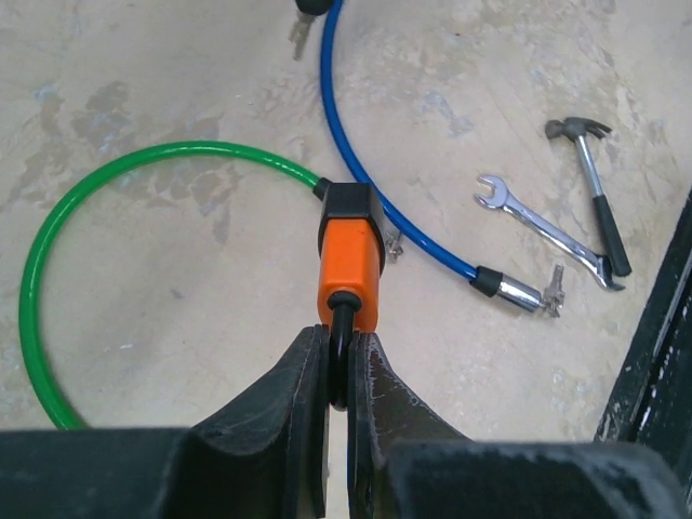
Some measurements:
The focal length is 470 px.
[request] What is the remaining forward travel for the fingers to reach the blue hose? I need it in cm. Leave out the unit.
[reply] 19.2
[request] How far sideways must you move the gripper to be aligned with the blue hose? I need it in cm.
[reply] right by 7.6
